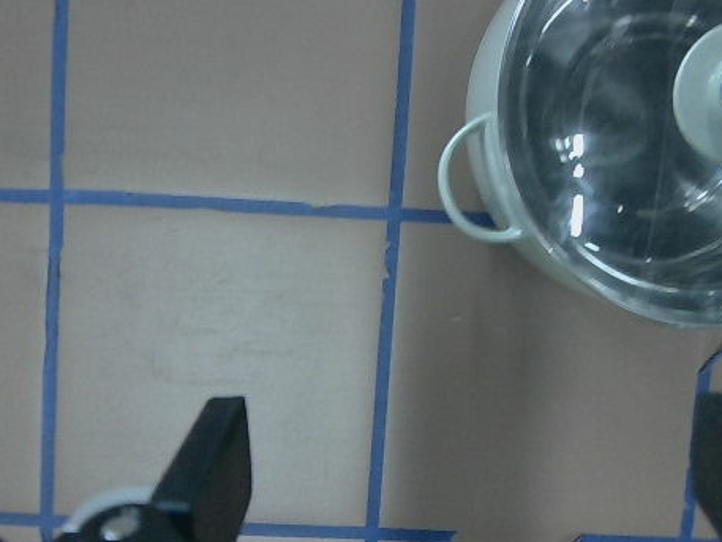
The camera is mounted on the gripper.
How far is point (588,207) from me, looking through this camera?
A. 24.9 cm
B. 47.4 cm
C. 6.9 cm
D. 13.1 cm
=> B
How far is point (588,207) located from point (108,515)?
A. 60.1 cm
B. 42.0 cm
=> B
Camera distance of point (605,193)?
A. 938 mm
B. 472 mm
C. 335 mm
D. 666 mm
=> B
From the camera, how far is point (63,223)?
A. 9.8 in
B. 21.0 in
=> B
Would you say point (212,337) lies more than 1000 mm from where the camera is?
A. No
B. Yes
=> A
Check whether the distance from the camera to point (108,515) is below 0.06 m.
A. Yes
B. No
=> B
